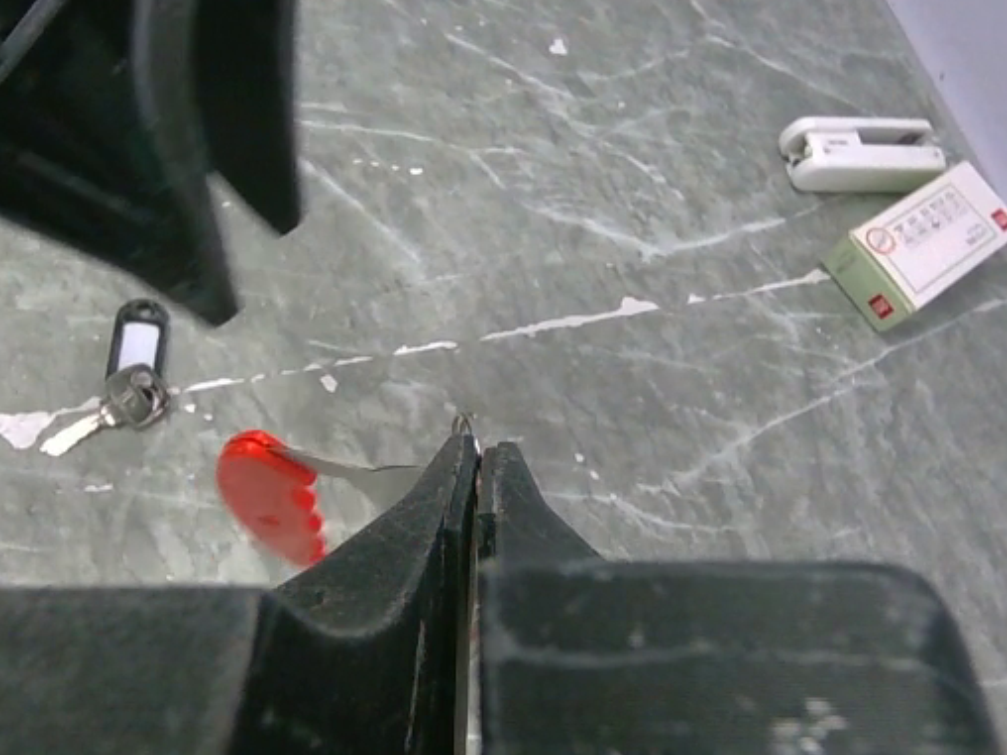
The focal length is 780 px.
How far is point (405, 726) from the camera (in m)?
0.06
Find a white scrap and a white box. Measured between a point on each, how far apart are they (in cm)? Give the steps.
White scrap: at (0, 423), depth ≈ 31.5 cm
White box: at (926, 238), depth ≈ 43.7 cm
Offset in the image plane ≈ 45.2 cm
Depth offset = 43.7 - 31.5 = 12.2 cm
Straight-line distance = sqrt(offset in the image plane^2 + depth offset^2) = sqrt(45.2^2 + 12.2^2) = 46.8 cm
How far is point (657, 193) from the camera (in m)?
0.45
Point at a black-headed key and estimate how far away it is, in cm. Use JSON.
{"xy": [131, 375], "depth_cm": 33.1}
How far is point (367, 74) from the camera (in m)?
0.43
